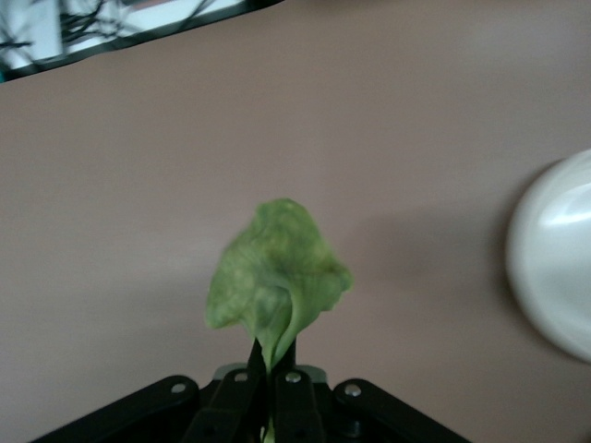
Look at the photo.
Input: The beige plate at column 554, row 268 is where the crinkled green lettuce has to end up. Which way does it move, left or right?
Output: Right.
Input: Would you say the crinkled green lettuce is farther from the viewer than the beige plate at column 554, row 268, or closer to the viewer?
Output: Closer.
Input: So the gripper opens to 5.1 centimetres. Is the crinkled green lettuce narrow enough for it? (yes/no)
Output: No.
